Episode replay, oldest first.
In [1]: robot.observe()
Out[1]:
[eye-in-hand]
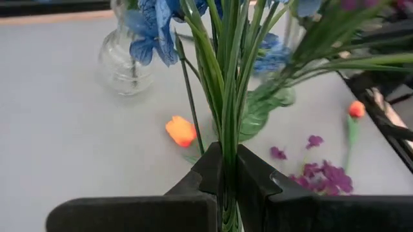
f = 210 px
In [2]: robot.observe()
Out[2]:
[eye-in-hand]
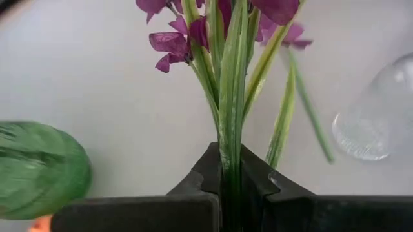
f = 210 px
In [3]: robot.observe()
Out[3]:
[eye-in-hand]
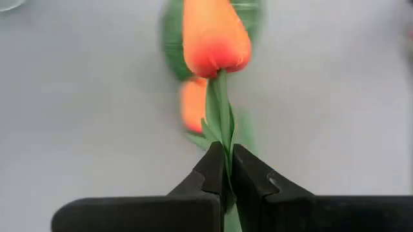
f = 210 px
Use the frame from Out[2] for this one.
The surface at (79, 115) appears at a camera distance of 0.255 m.
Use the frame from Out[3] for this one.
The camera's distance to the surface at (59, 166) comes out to 0.144 m.
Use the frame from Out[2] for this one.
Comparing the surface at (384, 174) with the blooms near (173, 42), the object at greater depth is the surface at (384, 174).
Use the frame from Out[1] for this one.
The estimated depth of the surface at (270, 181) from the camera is 0.066 m.
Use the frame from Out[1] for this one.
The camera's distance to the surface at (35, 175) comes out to 0.230 m.
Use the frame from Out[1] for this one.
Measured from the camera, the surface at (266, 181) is 0.066 m away.
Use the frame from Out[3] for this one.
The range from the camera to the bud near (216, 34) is 0.109 m.
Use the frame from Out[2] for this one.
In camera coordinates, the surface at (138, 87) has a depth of 0.273 m.
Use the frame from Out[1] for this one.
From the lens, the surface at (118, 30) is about 0.223 m away.
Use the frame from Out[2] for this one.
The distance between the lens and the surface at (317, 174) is 0.212 m.
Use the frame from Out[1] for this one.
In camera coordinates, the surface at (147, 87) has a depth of 0.332 m.
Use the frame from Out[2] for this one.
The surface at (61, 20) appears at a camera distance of 0.345 m.
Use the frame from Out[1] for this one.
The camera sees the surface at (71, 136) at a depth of 0.260 m.
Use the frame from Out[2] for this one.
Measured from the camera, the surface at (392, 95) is 0.161 m away.
